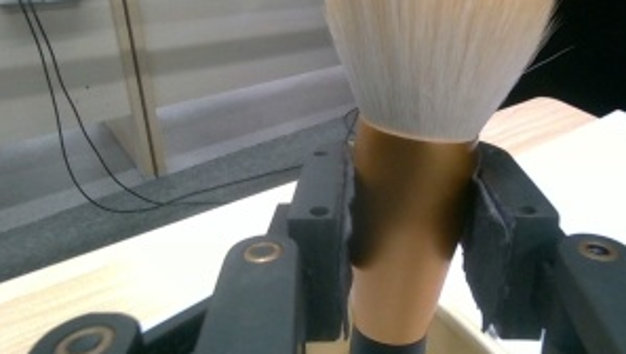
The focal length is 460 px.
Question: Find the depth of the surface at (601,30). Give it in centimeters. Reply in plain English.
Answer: The surface at (601,30) is at a depth of 99.0 centimeters.

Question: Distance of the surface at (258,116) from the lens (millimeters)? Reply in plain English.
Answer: The surface at (258,116) appears at a camera distance of 1854 millimeters.

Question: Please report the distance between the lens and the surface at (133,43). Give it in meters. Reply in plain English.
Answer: Looking through the camera, the surface at (133,43) is about 1.276 meters away.

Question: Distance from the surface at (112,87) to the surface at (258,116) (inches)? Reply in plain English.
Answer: The actual distance between the surface at (258,116) and the surface at (112,87) is close to 25.4 inches.

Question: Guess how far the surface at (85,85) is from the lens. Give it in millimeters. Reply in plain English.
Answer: The z-distance from the camera to the surface at (85,85) is 1251 millimeters.

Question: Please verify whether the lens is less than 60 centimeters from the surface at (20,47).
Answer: No

